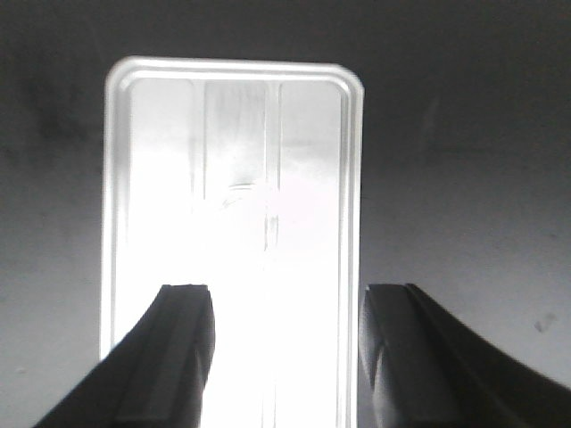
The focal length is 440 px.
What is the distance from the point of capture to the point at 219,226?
0.860 ft

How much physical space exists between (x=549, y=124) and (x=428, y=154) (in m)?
0.076

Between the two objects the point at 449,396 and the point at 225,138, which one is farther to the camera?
the point at 225,138

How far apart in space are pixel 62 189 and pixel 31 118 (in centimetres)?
4.5

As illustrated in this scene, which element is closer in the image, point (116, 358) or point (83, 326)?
point (116, 358)

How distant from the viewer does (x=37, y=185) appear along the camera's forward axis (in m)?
0.264

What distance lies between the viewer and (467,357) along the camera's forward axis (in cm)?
7.7

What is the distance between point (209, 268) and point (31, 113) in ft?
0.457

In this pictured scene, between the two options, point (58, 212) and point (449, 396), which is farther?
point (58, 212)

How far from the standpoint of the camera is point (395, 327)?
0.093 m

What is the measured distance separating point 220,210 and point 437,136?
0.138m

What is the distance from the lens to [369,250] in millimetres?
270

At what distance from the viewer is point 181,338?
8.8 cm

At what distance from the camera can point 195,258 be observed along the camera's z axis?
26.2 centimetres

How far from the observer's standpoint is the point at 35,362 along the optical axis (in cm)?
26.8

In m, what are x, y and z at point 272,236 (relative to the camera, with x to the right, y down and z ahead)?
(-0.008, 0.022, 0.263)

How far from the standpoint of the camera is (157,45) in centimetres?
26.5

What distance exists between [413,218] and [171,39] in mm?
181

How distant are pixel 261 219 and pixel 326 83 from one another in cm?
9.0

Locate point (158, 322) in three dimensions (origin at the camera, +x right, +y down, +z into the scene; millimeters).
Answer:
(-27, 26, 93)

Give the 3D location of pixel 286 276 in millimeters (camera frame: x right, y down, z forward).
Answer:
(1, 46, 263)
